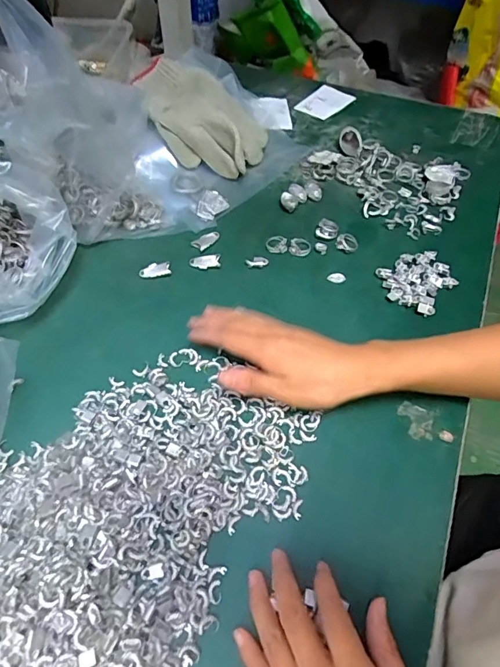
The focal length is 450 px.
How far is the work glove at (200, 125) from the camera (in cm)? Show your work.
Edge pixels: (146, 72), (246, 171)
True size ≈ 16.9 cm
Apparent size = √((246 − 146)² + (171 − 72)²) = 141 px
Distance from the camera = focal length × true size / apparent size = 450 × 16.9 / 141 = 53.9 cm
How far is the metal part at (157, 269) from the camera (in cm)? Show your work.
Edge pixels: (138, 273), (170, 268)
True size ≈ 3.2 cm
Apparent size = √((170 − 138)² + (273 − 268)²) = 32 px
Distance from the camera = focal length × true size / apparent size = 450 × 3.2 / 32 = 45.0 cm
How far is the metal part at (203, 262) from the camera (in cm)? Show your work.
Edge pixels: (189, 264), (219, 261)
True size ≈ 3.1 cm
Apparent size = √((219 − 189)² + (264 − 261)²) = 30 px
Distance from the camera = focal length × true size / apparent size = 450 × 3.1 / 30 = 46.5 cm
